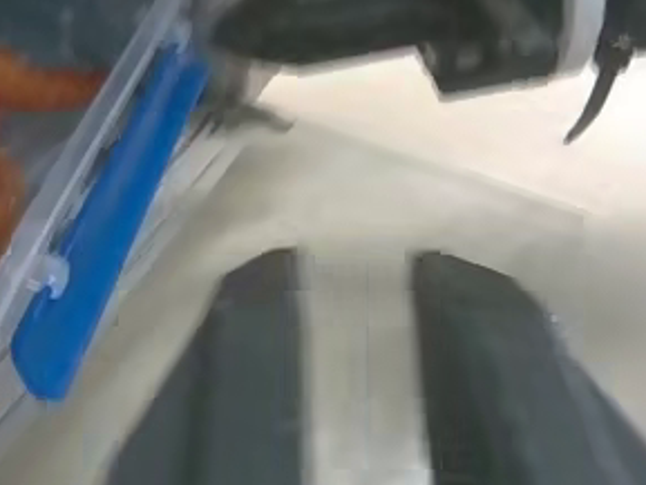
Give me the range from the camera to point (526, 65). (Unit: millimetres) Around 297 mm.
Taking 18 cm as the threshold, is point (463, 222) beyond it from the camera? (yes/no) Yes
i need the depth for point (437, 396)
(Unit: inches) Estimated at 3.1 in.
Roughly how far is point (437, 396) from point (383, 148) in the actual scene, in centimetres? Best guess: 32.3 cm.
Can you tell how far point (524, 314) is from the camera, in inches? The camera is 3.2 in from point (524, 314).
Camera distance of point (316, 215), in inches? I'd say 13.9 in.
